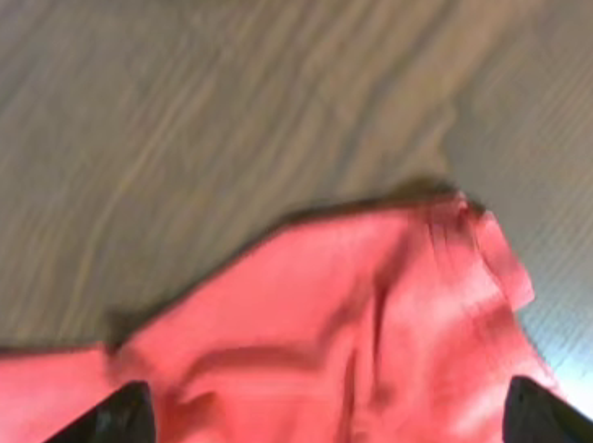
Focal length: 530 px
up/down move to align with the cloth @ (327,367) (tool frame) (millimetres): 104 down
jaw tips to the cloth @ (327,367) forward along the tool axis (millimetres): 142
